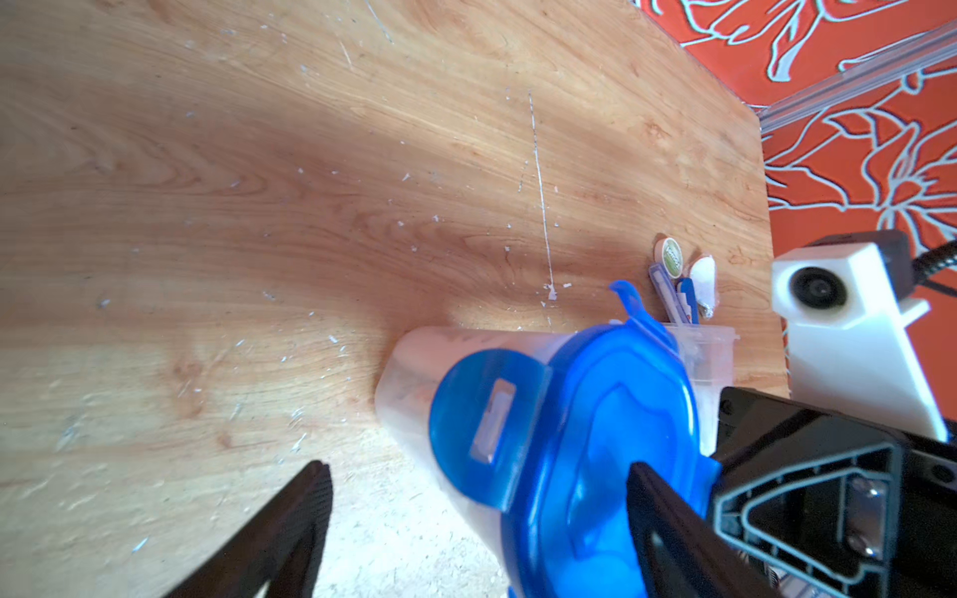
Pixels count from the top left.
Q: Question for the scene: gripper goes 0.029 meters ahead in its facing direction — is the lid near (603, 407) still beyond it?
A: No
